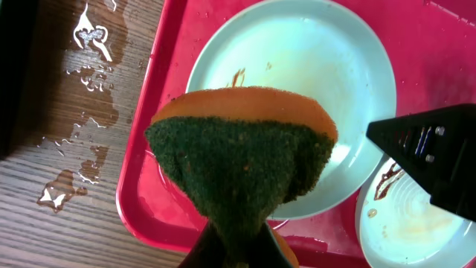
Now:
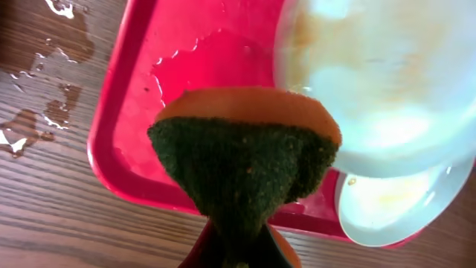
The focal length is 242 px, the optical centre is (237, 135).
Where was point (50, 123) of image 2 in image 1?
[84, 179]
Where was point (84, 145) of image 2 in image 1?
[112, 196]
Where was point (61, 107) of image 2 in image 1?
[92, 165]
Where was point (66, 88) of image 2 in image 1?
[96, 149]
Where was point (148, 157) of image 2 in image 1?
[167, 204]
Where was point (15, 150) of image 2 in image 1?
[56, 205]
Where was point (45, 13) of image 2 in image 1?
[81, 92]
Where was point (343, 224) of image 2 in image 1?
[370, 260]
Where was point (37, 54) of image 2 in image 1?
[75, 125]
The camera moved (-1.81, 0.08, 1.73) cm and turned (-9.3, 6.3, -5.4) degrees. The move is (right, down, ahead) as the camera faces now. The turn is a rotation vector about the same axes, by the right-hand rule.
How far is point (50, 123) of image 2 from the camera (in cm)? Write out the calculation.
In image 1: (84, 179)
Lens distortion: small
Corrected for the turn = (84, 179) rotated by (9.3, -6.3, 5.4) degrees = (44, 124)
Parallax in x = 44 - 50 = -6 px, too small to triangulate
Depth by eye ≈ 16.8 cm
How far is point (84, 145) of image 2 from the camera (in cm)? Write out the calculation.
In image 1: (112, 196)
Lens distortion: small
Corrected for the turn = (112, 196) rotated by (9.3, -6.3, 5.4) degrees = (76, 145)
Parallax in x = 76 - 84 = -8 px, too small to triangulate
Depth by eye ≈ 18.0 cm
